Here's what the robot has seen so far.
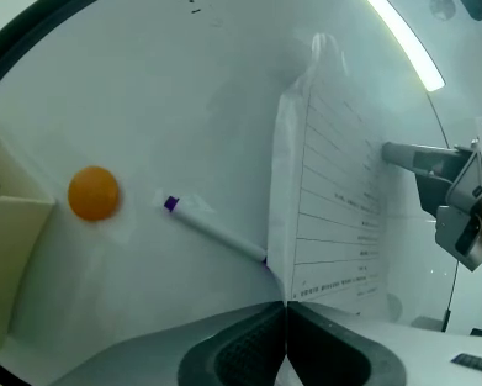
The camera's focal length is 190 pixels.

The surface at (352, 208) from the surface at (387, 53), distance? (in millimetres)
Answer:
They're about 437 mm apart.
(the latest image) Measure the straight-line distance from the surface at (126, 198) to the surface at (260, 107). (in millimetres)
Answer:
Looks like 117 mm.
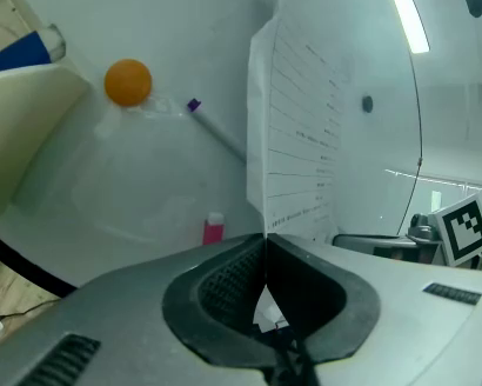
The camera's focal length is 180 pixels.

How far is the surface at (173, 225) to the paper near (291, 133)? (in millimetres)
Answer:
Close to 124 mm.
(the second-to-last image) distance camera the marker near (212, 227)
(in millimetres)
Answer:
Its depth is about 119 mm.
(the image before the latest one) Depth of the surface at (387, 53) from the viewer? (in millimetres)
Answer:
The depth is 308 mm.
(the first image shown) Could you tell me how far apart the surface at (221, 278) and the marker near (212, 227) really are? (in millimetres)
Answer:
Around 34 mm.
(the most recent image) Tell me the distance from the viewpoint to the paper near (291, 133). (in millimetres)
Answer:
Estimated at 151 mm.
